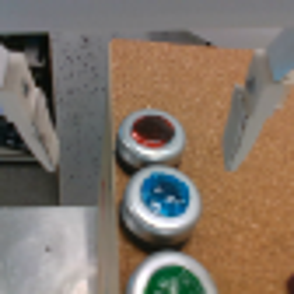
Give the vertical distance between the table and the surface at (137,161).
approximately 1.0 in

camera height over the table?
approximately 11.8 in

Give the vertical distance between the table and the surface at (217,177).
approximately 0.0 in

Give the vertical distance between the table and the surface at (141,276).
approximately 1.1 in

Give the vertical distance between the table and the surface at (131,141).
approximately 1.4 in

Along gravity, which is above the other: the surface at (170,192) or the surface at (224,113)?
the surface at (170,192)

